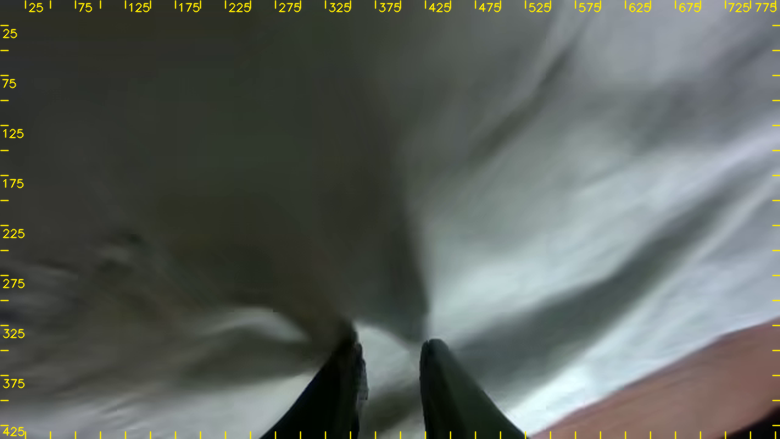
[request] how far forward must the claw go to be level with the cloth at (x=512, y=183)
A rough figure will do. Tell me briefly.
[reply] 30mm.
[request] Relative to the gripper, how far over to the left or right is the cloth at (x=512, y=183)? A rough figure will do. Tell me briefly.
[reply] Roughly 33mm to the right for the cloth at (x=512, y=183).
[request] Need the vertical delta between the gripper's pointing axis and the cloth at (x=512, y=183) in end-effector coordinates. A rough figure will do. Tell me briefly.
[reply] Move 34mm up.
